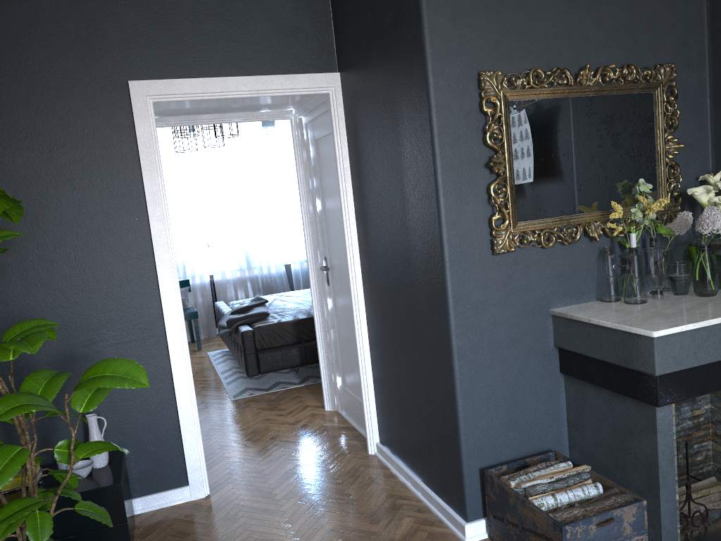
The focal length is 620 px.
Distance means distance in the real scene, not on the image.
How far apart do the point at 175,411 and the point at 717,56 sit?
328cm

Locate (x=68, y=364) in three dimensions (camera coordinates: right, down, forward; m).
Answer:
(-1.52, 0.44, 3.24)

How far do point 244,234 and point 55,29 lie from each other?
491 cm

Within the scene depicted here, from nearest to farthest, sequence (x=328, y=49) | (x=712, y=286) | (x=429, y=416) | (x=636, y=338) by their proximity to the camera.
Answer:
(x=636, y=338) < (x=712, y=286) < (x=429, y=416) < (x=328, y=49)

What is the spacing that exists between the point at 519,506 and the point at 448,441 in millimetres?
469

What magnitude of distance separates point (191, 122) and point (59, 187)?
1276 millimetres

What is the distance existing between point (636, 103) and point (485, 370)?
1.41 meters

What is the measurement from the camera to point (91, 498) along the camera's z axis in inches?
111

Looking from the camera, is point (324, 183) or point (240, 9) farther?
point (324, 183)

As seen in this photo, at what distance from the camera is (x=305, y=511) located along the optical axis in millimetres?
3221

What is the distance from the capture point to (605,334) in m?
2.53

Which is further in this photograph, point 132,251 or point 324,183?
point 324,183

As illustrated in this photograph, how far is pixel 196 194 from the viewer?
25.5 ft

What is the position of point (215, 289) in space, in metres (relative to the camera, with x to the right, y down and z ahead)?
(-1.84, 0.12, 7.96)

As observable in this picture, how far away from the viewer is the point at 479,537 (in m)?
2.78

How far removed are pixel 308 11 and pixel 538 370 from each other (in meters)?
2.30

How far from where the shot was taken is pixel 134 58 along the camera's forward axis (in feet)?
10.5

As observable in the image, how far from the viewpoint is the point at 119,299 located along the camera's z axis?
130 inches

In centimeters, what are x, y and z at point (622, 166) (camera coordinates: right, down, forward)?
(121, -52, 288)

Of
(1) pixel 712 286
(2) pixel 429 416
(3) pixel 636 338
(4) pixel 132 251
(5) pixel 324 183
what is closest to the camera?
(3) pixel 636 338

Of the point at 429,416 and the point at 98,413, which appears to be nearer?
the point at 429,416

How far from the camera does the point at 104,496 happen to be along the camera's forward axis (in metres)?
2.85

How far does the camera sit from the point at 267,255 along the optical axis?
8.05 m
